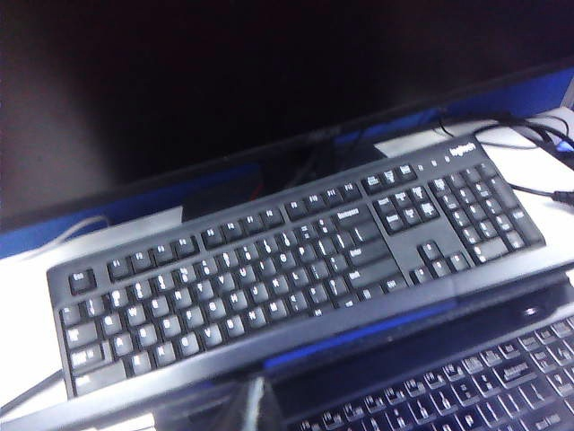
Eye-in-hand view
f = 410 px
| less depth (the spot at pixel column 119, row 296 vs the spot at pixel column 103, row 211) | the spot at pixel column 119, row 296 |
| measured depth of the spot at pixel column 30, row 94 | 23.2 cm |
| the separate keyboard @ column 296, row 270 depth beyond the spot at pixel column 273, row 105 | 6.8 cm |
